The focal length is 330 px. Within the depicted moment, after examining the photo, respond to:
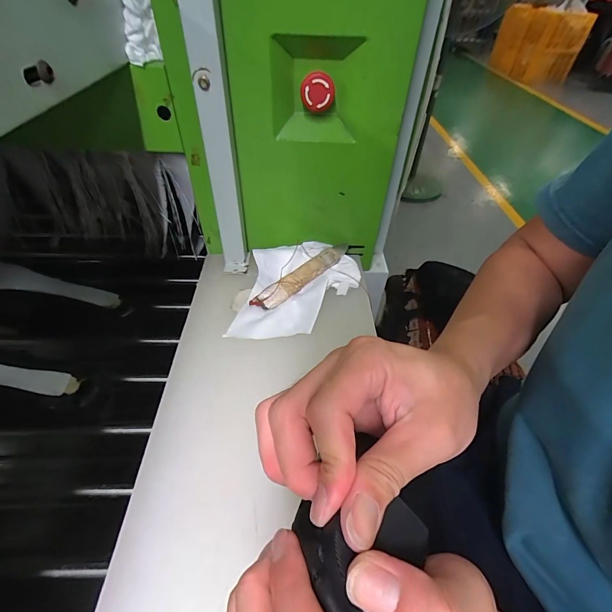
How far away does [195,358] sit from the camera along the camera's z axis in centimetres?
38.0

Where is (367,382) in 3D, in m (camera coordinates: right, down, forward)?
(0.032, 0.040, 0.174)

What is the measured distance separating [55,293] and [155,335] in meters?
0.137

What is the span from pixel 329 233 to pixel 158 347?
11.90 inches

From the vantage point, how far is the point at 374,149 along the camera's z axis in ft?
1.344

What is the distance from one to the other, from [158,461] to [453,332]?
0.280 meters

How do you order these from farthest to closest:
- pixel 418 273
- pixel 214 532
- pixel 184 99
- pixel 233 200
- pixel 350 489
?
pixel 418 273 → pixel 233 200 → pixel 184 99 → pixel 214 532 → pixel 350 489

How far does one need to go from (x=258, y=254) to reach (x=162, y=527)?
328 millimetres

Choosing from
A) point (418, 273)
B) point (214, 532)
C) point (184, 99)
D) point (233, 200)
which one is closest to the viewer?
point (214, 532)

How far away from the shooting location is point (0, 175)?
434 mm

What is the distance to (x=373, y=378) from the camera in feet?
0.580

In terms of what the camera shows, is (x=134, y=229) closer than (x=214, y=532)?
No

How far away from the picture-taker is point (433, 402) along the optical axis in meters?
0.179

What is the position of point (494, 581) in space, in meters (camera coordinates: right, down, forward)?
(0.184, 0.268, 0.322)

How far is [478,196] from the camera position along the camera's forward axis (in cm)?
217.9

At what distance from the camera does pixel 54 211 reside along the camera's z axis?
472 mm

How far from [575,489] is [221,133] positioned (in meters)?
0.471

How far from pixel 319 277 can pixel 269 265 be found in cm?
7.3

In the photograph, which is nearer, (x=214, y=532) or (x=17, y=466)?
(x=214, y=532)

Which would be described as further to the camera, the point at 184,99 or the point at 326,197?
the point at 326,197

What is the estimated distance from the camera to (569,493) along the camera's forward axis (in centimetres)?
25.4

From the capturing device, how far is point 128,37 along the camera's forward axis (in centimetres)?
33.4

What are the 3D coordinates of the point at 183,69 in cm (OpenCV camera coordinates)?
(-13.7, -26.5, 37.4)
